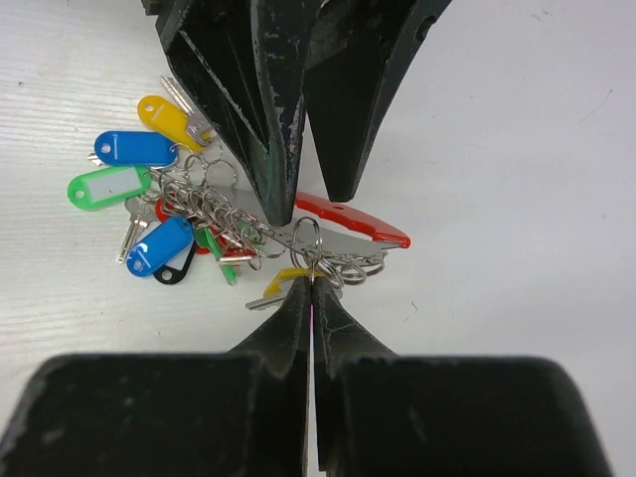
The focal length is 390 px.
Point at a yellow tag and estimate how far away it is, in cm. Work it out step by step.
Pixel: (160, 114)
Edges: (163, 136), (181, 110)
Apparent span = √((181 - 163)² + (136 - 110)²) = 32 px
Real span ≈ 2.1 cm
Distance from the camera = focal length · real span / apparent span = 390 · 2.1 / 32 = 25.6 cm
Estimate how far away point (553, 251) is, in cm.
37.8
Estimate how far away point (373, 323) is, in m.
0.31
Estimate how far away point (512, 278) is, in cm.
36.1
